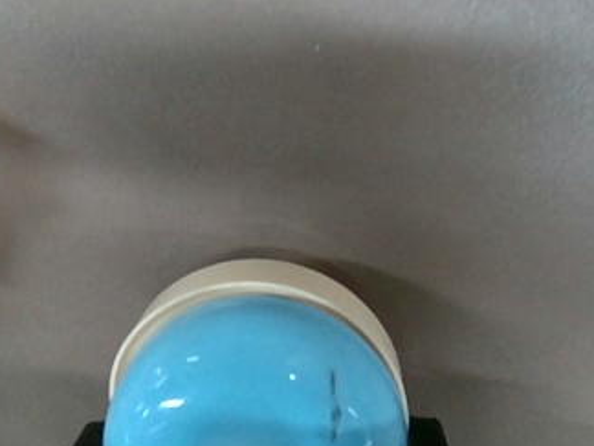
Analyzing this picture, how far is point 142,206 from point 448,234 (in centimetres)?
7.2

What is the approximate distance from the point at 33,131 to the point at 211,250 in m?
0.05

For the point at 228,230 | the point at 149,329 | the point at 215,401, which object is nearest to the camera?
the point at 215,401

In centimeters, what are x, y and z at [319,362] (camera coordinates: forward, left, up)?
(12.5, -0.4, -2.4)

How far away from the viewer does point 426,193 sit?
0.16 meters

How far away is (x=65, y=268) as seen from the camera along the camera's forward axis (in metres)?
0.18

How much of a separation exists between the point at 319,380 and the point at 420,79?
0.228 ft

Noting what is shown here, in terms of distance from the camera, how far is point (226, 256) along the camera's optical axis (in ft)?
0.56

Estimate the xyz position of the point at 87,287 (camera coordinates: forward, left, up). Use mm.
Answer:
(178, 52, -16)

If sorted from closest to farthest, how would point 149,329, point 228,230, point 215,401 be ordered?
point 215,401
point 149,329
point 228,230

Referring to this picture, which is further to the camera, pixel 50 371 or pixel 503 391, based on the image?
pixel 50 371

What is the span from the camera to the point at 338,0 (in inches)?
6.01

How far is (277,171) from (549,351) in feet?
0.24

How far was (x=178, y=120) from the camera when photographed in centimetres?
16.5

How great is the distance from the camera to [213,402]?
120 millimetres

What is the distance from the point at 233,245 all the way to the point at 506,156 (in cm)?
6.5

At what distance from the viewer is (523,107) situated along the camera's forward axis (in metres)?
0.15

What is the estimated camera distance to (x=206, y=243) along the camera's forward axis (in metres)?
0.17

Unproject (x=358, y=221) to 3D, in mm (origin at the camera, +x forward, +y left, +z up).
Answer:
(162, -14, 1)

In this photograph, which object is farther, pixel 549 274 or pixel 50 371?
pixel 50 371

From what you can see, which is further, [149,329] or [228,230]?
[228,230]

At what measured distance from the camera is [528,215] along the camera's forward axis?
6.10 inches

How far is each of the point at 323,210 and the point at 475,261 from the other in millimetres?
36
